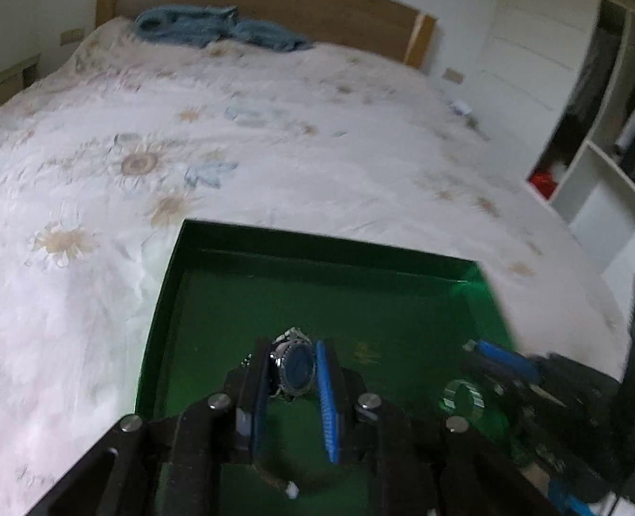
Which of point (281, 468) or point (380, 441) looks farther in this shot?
point (281, 468)

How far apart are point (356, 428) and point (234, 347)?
5.46 inches

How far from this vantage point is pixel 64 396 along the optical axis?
121 millimetres

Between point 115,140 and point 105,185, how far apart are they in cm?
13.3

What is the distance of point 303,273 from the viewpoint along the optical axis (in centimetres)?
25.3

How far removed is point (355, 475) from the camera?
0.148 meters

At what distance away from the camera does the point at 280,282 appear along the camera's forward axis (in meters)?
0.240

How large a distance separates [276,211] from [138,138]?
0.265m

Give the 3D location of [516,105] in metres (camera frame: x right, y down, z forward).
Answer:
(1.220, -0.928, 1.279)

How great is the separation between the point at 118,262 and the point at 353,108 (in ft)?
2.170

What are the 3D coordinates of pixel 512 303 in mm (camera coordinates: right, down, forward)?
(247, 54, 304)

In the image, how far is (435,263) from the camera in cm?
28.2

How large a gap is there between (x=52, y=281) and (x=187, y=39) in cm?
114.0

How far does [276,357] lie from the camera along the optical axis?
0.107m

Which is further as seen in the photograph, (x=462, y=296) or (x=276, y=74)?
(x=276, y=74)

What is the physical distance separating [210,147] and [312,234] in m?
0.229

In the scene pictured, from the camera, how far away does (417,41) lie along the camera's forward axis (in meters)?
1.289

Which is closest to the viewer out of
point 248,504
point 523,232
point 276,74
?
point 248,504

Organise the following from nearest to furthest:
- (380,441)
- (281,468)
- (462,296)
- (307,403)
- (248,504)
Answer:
(380,441) → (248,504) → (281,468) → (307,403) → (462,296)

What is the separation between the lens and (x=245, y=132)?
0.423 metres

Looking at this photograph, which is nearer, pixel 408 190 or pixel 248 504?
pixel 248 504

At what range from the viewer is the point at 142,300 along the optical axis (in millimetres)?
191

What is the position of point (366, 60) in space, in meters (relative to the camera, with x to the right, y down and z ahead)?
(0.241, -0.897, 1.094)
